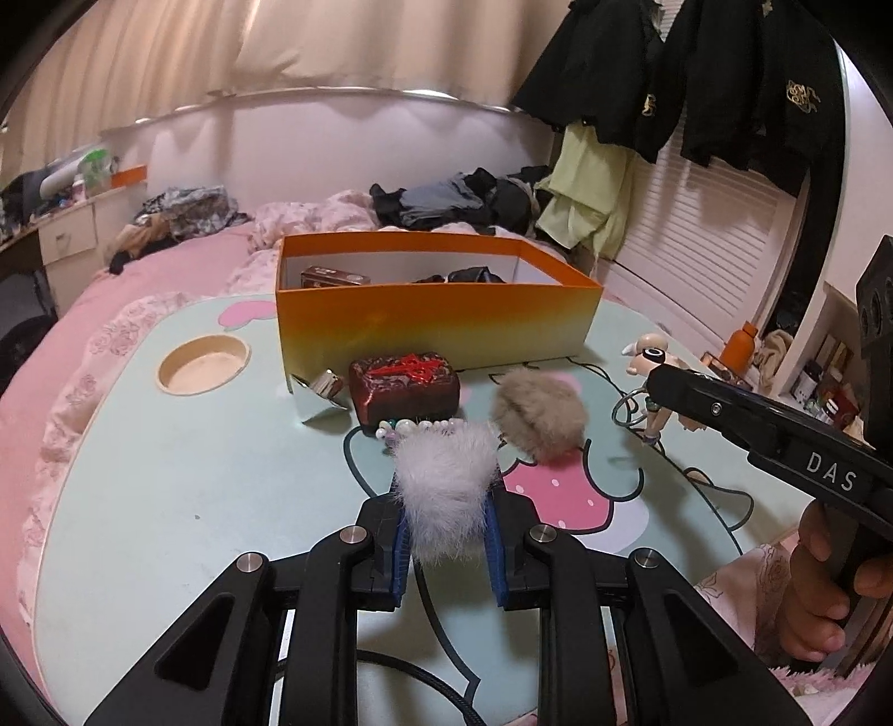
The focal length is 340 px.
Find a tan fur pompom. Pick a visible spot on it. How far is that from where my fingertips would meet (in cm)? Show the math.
Where the fingertips would meet: at (446, 469), depth ≈ 13.1 cm
Tan fur pompom: at (540, 416), depth ≈ 17.2 cm
Ahead = object depth − fingertip depth = 17.2 − 13.1 = 4.1 cm
Right of the fingertips ≈ 4.9 cm
Down from the fingertips ≈ -1.6 cm
Distance = √(ahead² + right² + down²) = √(4.1² + 4.9² + (-1.6)²) = 6.6 cm
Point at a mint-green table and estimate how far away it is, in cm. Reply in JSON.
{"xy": [185, 486], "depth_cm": 12.8}
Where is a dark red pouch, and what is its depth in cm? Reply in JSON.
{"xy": [403, 384], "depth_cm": 17.7}
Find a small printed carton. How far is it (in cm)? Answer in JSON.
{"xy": [334, 278], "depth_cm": 24.2}
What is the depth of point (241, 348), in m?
0.23
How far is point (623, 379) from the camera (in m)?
0.27
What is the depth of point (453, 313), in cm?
20.5
